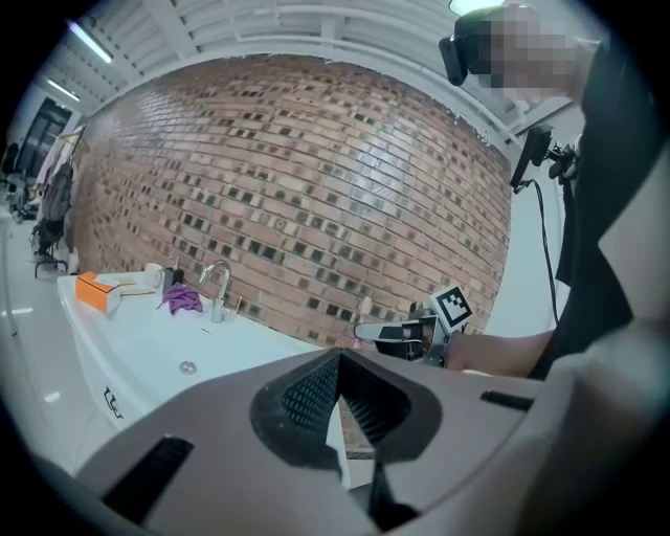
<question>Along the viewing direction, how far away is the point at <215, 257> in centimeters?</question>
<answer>About 58.3 cm.</answer>
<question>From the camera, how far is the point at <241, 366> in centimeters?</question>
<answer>Somewhere near 40.5 cm.</answer>
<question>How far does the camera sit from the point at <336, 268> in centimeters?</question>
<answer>I'd estimate 63.1 cm.</answer>
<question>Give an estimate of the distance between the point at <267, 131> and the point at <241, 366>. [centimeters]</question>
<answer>About 98.8 cm apart.</answer>
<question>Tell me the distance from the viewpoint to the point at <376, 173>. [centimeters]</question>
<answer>Approximately 63.2 cm.</answer>
